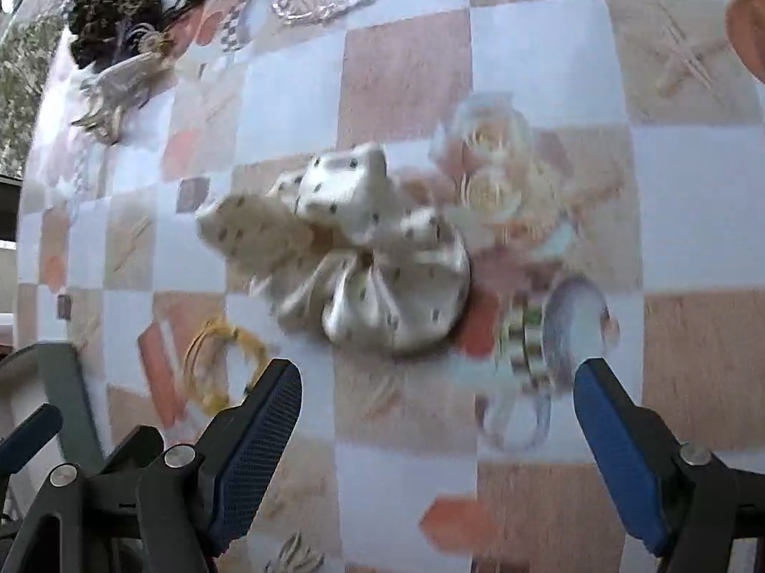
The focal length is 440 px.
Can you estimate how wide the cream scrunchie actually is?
86 mm
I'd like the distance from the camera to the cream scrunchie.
I'd say 166 mm.
